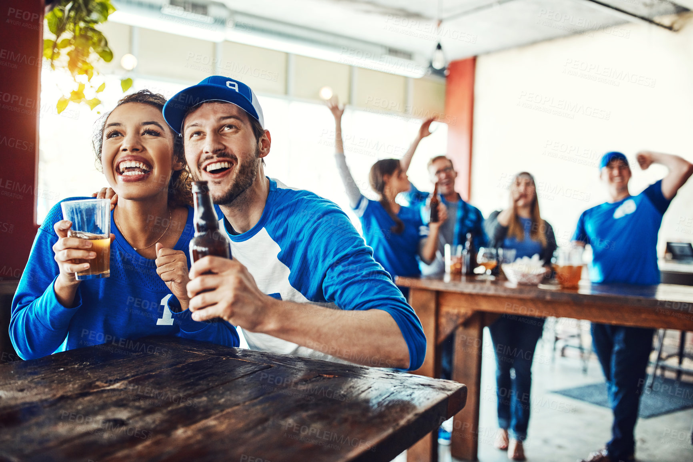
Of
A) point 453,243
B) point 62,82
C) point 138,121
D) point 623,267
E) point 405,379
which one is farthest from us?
point 453,243

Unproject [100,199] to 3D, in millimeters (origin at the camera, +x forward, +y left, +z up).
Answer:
(1309, 619, 80)

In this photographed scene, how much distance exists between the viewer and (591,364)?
16.0 ft

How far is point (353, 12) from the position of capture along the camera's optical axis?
5.93 metres

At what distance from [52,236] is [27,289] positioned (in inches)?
6.5

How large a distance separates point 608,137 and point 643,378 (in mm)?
4085

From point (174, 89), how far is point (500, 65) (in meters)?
4.34

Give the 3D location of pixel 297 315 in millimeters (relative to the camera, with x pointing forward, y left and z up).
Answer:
(1138, 107, -185)

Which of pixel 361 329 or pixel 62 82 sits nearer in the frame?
pixel 361 329

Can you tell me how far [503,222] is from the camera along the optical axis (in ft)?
11.1

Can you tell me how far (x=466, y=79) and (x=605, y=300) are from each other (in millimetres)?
5994

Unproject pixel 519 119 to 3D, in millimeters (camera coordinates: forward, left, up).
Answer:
(6996, -2324, 1496)

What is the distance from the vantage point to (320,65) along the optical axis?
274 inches

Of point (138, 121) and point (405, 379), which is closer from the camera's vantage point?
point (405, 379)

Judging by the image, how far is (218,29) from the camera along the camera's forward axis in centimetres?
461

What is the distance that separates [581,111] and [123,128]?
605 centimetres

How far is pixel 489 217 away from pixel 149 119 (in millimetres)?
2566

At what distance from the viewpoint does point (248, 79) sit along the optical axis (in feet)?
20.7

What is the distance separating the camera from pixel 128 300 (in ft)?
4.92

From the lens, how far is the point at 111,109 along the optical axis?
163 centimetres

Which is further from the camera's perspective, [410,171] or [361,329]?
[410,171]

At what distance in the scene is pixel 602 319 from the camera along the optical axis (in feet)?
7.57

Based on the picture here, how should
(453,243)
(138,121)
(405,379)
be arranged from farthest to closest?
1. (453,243)
2. (138,121)
3. (405,379)
